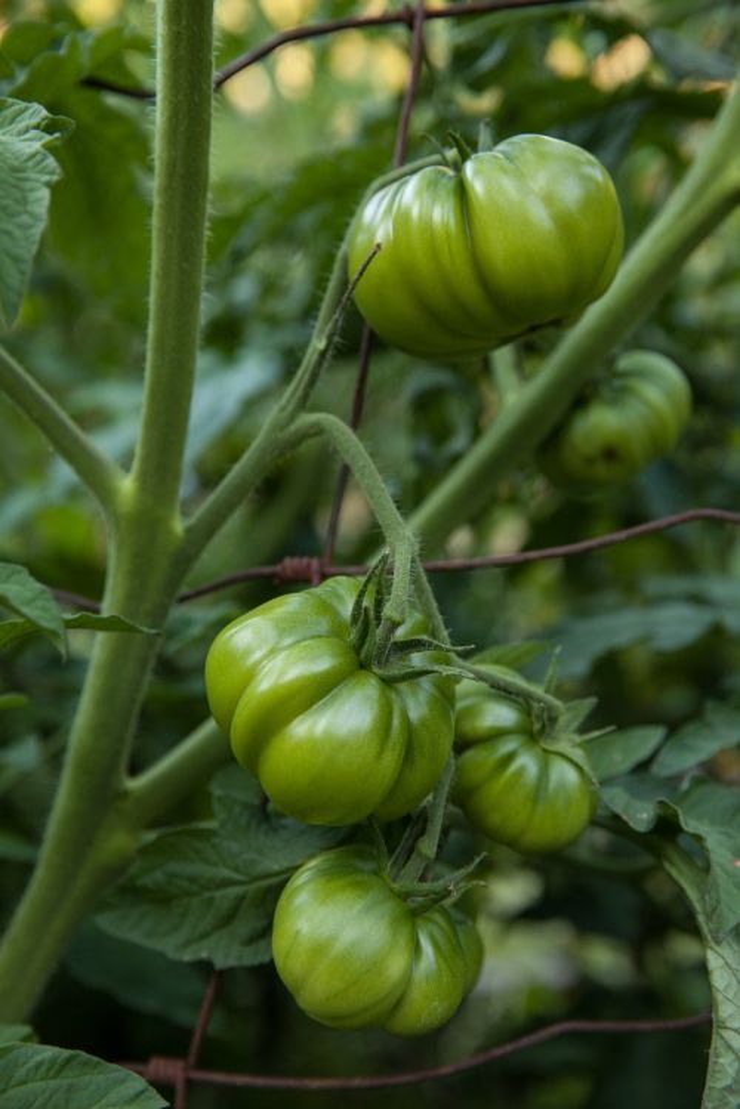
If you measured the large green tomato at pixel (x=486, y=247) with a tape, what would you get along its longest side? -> 72 millimetres
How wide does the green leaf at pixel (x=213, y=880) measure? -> 43 millimetres
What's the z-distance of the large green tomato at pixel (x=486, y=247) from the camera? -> 470 millimetres
